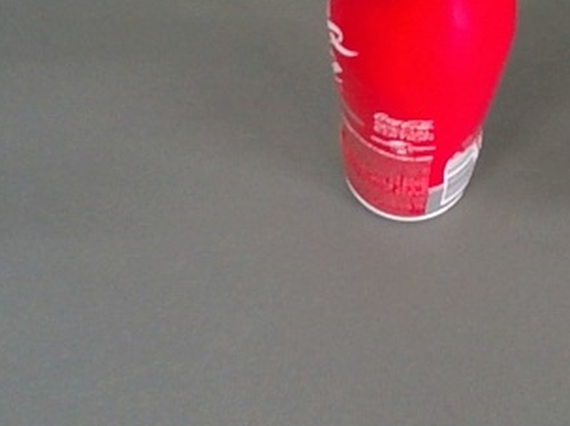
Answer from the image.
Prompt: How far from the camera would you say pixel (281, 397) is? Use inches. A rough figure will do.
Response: 11

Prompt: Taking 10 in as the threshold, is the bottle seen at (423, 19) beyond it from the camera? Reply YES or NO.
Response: NO

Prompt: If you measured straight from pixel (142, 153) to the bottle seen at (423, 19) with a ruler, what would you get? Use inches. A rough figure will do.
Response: 7

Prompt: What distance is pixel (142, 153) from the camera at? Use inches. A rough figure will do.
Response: 12

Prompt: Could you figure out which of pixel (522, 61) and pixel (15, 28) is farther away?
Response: pixel (15, 28)

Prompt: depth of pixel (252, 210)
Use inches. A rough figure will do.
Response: 12

